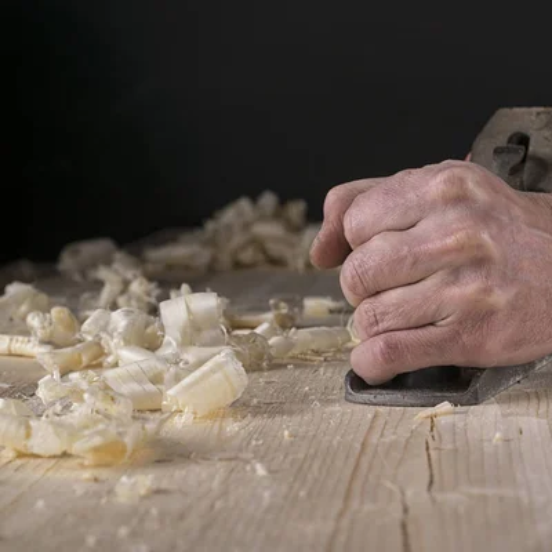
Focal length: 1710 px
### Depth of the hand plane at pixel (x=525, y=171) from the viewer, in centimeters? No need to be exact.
70 centimeters or so.

